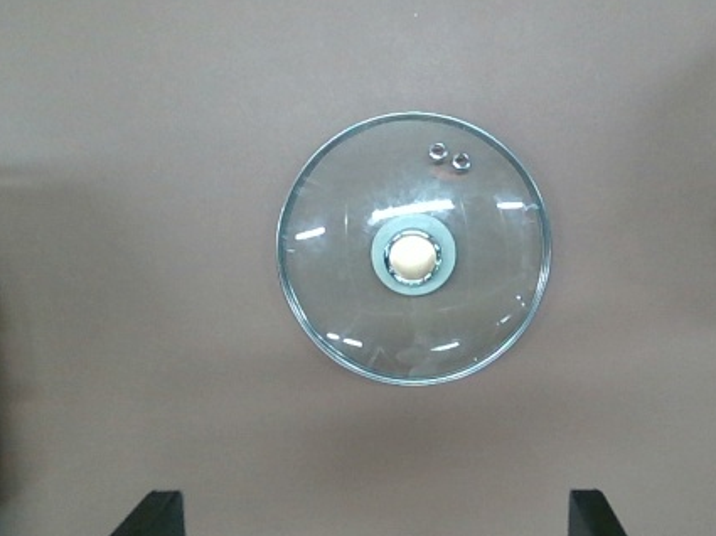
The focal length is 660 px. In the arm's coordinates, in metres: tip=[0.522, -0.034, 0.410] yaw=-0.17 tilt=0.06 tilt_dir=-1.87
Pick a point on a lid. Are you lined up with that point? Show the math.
Lid: at (411, 238)
Where the gripper would land: (410, 266)
Error right in the image ≈ 0.001 m
Error up in the image ≈ 0.023 m
Image right, in the arm's axes = (cos(yaw), sin(yaw)) = (cos(-0.17), sin(-0.17)) = (0.986, -0.169)
Image up, in the arm's axes = (-sin(yaw), cos(yaw)) = (0.169, 0.986)
Move = error right * image right + error up * image up = 0.001 * (0.986, -0.169) + 0.023 * (0.169, 0.986) = (0.005, 0.023) m
Target = tip + move = (0.522, -0.034) + (0.005, 0.023) = (0.527, -0.011) m
Length of the move = sqrt(0.005^2 + 0.023^2) = 0.024 m
Lined up (within 0.02 m)? 0.024 >= 0.02, so no
